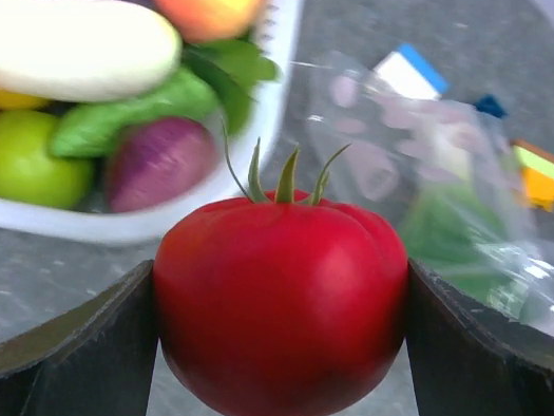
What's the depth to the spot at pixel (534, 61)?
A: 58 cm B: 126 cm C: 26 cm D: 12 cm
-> A
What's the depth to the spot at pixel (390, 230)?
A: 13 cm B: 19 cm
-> A
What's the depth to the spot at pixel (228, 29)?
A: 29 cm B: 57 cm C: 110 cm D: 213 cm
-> A
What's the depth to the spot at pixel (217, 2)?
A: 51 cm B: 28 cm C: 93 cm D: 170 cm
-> B
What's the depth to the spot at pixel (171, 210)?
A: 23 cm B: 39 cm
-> A
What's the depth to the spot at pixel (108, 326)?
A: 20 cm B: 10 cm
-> B
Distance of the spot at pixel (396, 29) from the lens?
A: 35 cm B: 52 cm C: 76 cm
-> B
